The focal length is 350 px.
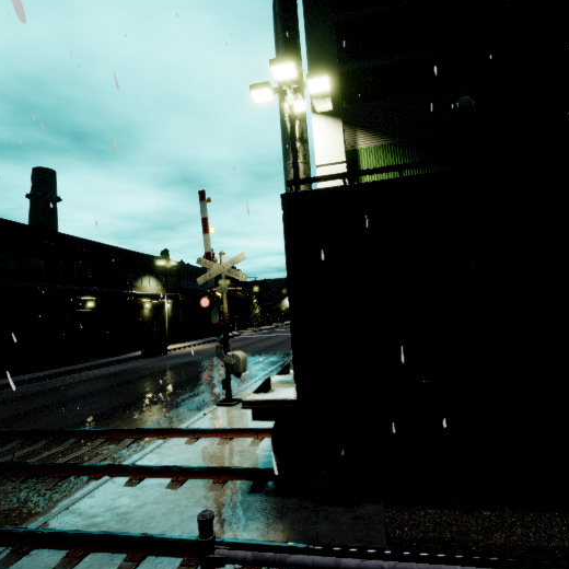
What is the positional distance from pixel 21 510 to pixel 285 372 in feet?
17.0

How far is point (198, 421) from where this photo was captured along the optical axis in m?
10.2

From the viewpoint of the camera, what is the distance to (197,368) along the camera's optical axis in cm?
2336

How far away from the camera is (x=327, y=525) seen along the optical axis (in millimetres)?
4858

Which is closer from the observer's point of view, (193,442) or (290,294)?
(290,294)

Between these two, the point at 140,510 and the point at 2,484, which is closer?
the point at 140,510

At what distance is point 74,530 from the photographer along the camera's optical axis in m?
4.89

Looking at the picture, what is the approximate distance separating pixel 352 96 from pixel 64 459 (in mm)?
12748

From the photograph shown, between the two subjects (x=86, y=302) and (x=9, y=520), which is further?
(x=86, y=302)

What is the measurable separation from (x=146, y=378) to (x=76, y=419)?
27.2ft

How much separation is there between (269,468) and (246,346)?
31.5m

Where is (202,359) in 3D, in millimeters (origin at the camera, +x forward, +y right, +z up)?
(28205, -6435, -5875)

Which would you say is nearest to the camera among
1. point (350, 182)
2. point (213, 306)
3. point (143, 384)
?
point (350, 182)

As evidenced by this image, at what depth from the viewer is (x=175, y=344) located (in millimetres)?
45446

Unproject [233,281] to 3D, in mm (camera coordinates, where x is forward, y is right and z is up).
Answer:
(74593, -10744, 725)

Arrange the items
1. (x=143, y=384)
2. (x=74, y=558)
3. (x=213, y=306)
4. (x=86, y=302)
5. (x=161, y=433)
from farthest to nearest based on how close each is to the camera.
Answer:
1. (x=86, y=302)
2. (x=143, y=384)
3. (x=213, y=306)
4. (x=161, y=433)
5. (x=74, y=558)

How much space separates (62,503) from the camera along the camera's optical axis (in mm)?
6047

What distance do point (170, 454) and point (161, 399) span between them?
732cm

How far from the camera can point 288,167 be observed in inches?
481

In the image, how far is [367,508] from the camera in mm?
5186

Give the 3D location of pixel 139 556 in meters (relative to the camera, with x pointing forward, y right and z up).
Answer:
(4.47, -1.76, -3.30)

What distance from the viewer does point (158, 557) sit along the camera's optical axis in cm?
453

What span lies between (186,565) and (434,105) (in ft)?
40.2
